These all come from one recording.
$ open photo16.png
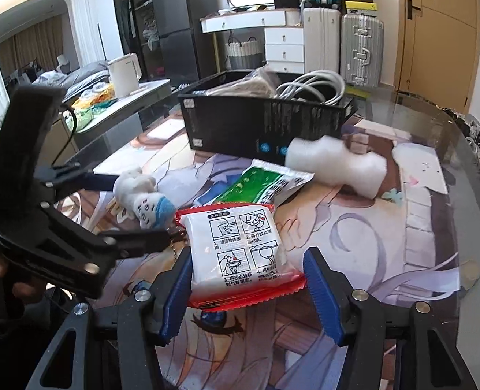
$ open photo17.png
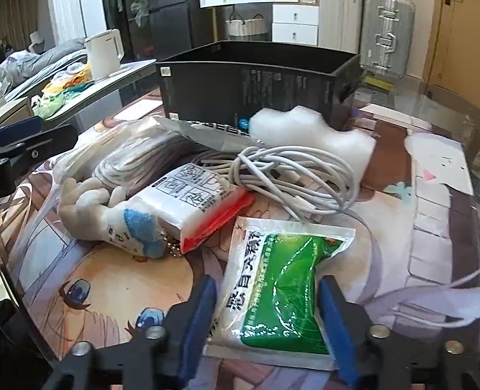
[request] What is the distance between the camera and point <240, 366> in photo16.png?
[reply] Roughly 10.2 cm.
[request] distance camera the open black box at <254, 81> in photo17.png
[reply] I'd say 18.7 cm.
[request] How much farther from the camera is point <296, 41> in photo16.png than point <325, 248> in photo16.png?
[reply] That's about 136.3 cm.
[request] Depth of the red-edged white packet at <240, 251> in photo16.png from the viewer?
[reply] The red-edged white packet at <240, 251> in photo16.png sits about 10.8 cm away.
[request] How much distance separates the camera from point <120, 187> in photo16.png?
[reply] Roughly 18.7 cm.
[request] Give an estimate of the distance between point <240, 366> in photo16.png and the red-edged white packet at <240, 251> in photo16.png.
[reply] That's roughly 7.1 cm.
